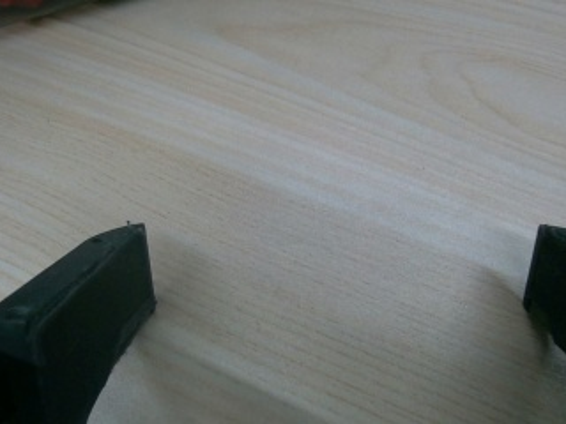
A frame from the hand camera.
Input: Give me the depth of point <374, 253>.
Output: 101 mm
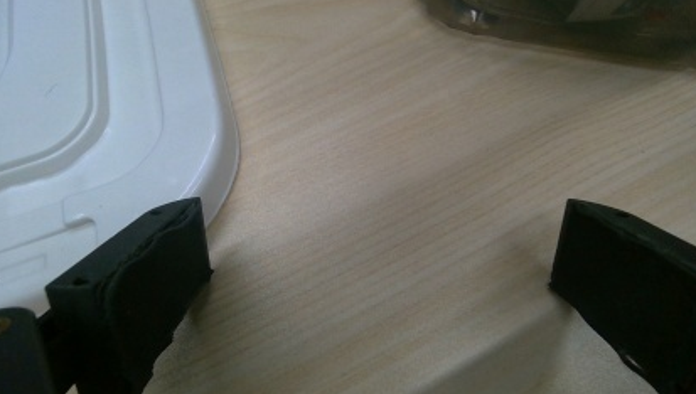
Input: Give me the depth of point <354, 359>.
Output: 88 mm
